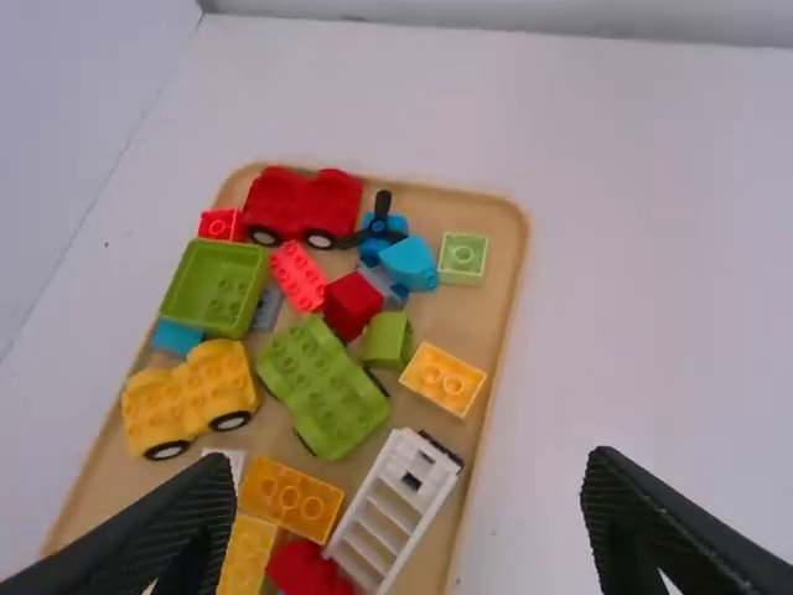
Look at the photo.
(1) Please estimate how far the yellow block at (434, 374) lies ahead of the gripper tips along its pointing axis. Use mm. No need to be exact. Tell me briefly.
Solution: 192 mm ahead.
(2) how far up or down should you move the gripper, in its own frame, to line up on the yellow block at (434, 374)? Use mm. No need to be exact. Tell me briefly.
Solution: Move 108 mm down.
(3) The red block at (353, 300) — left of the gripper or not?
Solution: yes
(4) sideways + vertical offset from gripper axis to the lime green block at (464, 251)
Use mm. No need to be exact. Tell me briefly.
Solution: It's 41 mm right and 48 mm down.
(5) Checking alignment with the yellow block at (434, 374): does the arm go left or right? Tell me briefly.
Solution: It's right for the yellow block at (434, 374).
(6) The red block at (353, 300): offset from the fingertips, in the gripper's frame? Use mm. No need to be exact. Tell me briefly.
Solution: Shift 38 mm left, 76 mm down and 235 mm forward.
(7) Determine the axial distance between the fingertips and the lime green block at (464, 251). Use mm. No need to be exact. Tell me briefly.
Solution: Still 261 mm.
